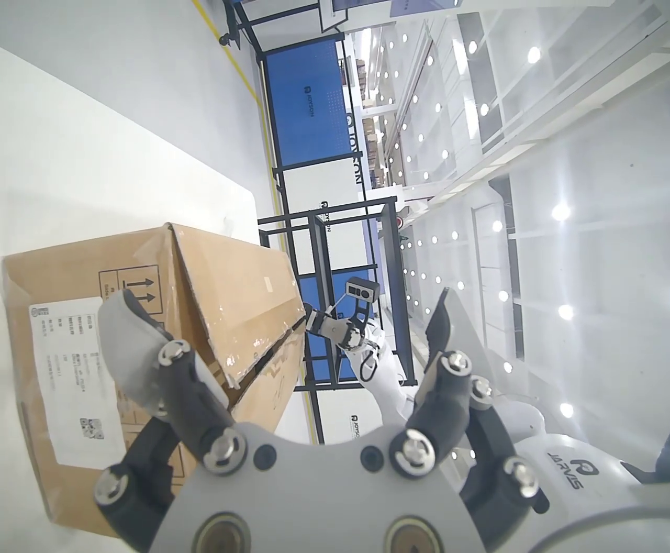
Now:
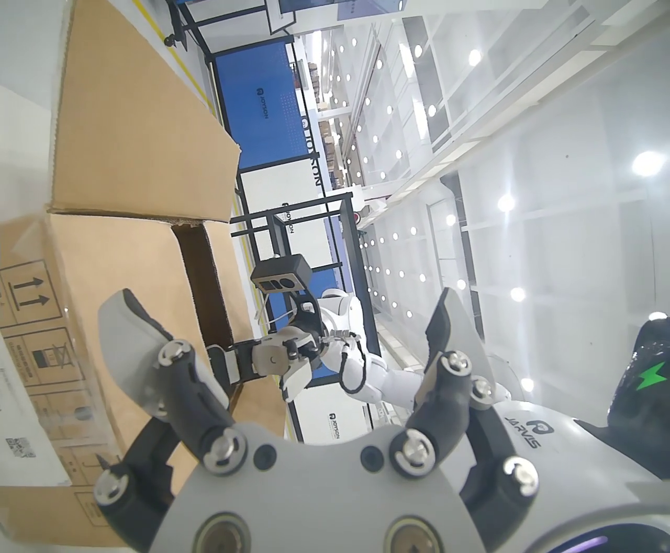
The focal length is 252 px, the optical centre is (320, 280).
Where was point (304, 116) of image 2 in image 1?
[349, 113]
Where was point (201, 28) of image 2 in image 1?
[254, 27]
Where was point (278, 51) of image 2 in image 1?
[327, 48]
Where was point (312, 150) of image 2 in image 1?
[354, 147]
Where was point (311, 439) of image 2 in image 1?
[330, 439]
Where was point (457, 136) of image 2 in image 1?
[511, 137]
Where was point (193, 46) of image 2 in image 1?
[246, 45]
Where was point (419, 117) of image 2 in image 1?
[469, 115]
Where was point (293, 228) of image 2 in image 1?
[331, 227]
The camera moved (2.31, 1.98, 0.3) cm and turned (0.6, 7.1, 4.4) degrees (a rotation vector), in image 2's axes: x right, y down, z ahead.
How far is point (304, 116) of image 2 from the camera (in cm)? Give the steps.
Match in image 1: (349, 113)
Lens distortion: small
Without the rotation = (349, 113) rotated by (-0.6, -7.1, -4.4) degrees = (305, 117)
Parallax in x = 305 − 304 = 1 px, too small to triangulate
Depth ≈ 292.8 cm
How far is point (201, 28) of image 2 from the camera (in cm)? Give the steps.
Match in image 1: (254, 27)
Lens distortion: too large to triangulate
Depth ≈ 244.3 cm
